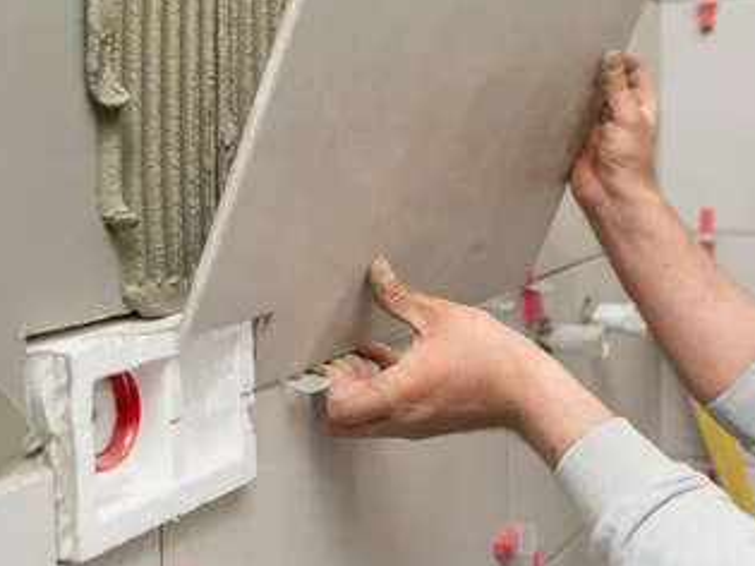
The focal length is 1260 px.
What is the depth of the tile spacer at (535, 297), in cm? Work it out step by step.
Endpoints: (531, 274), (544, 323)
True size ≈ 5.4 cm
Size in the image = √((544 - 531)² + (323 - 274)²) = 51 px
Depth = focal length × true size / size in the image = 1260 × 5.4 / 51 = 133.4 cm
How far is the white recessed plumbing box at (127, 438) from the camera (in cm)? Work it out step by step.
Endpoints: (88, 327), (88, 561)
True size ≈ 14.2 cm
Size in the image = 561 - 327 = 234 px
Depth = focal length × true size / size in the image = 1260 × 14.2 / 234 = 76.5 cm
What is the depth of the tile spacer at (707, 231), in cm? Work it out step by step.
Endpoints: (710, 207), (711, 257)
True size ≈ 7.0 cm
Size in the image = √((711 - 710)² + (257 - 207)²) = 50 px
Depth = focal length × true size / size in the image = 1260 × 7.0 / 50 = 176.4 cm
